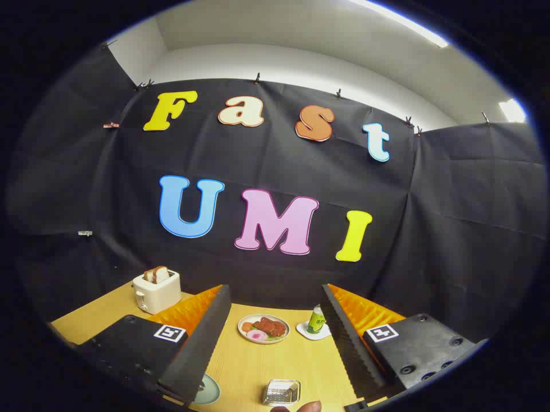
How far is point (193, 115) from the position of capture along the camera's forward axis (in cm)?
79.7

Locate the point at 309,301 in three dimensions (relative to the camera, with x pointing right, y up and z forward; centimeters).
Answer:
(17.8, -56.5, 84.5)

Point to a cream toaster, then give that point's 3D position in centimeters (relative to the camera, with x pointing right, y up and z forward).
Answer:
(156,290), at (-44.1, -35.0, 52.4)

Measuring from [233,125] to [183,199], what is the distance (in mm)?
467

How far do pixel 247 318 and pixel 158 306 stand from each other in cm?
36.7

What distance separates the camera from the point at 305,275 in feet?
2.76

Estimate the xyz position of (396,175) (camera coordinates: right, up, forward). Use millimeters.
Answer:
(664, 202, 870)

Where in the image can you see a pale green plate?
(208,391)

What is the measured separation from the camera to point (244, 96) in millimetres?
813

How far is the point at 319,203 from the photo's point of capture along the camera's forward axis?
0.84 meters

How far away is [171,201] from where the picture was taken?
79.6 cm

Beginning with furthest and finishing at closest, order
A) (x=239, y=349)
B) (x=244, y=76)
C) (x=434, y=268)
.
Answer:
1. (x=244, y=76)
2. (x=434, y=268)
3. (x=239, y=349)

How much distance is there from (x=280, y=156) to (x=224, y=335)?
0.88m

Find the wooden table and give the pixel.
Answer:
[252, 360]

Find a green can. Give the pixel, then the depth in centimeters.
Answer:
(316, 320), 52.8 centimeters

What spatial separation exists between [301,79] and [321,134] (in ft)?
1.47

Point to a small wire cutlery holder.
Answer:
[281, 393]

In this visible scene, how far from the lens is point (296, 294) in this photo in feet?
2.76

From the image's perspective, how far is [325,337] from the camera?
0.52 meters

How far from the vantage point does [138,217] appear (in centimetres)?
78.3

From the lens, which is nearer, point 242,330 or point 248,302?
point 242,330
